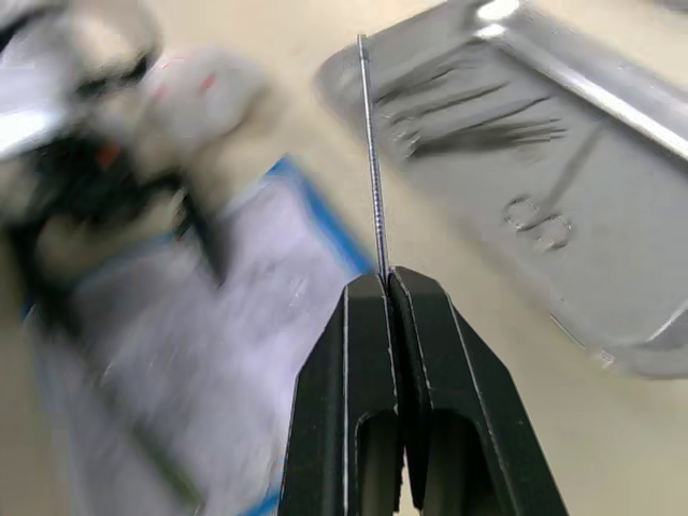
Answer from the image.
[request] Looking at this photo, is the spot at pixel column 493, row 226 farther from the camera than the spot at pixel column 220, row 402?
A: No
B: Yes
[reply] B: Yes
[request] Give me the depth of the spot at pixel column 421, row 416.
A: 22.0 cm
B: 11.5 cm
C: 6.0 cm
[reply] C: 6.0 cm
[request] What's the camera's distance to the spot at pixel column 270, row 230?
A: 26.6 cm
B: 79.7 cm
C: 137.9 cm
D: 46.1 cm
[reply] A: 26.6 cm
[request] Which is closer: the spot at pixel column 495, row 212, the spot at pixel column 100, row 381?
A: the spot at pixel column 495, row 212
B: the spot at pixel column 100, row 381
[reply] B: the spot at pixel column 100, row 381
